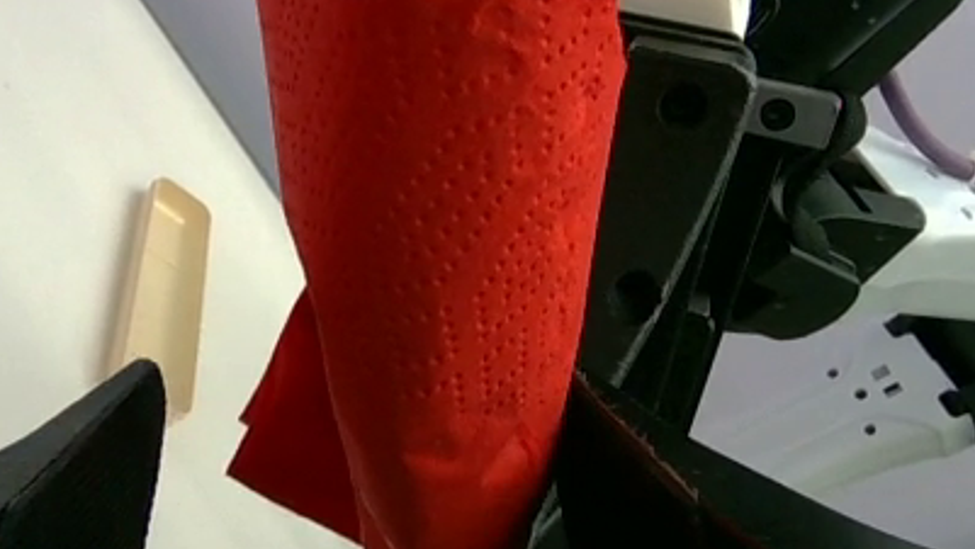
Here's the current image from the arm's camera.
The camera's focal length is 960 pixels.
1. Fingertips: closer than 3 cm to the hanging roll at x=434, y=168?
No.
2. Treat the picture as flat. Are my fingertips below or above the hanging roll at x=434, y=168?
Below.
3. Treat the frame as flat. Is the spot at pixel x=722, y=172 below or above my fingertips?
Above.
